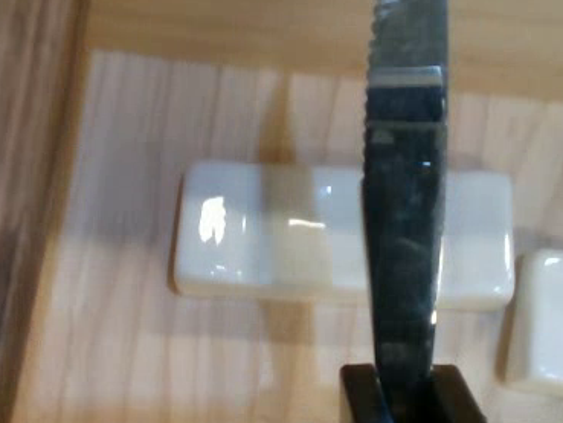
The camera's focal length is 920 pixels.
Estimate depth: pixel [287, 31].
A. 13.9 cm
B. 29.3 cm

B.

Is pixel [409, 298] more remote from the camera than pixel [261, 96]?
A. Yes
B. No

B.

What distance is there between pixel [287, 31] and pixel [417, 399]?
A. 15.3 cm
B. 10.6 cm

A.

Is it more than 7.3 cm from the camera to pixel [417, 399]?
A. No
B. Yes

B.

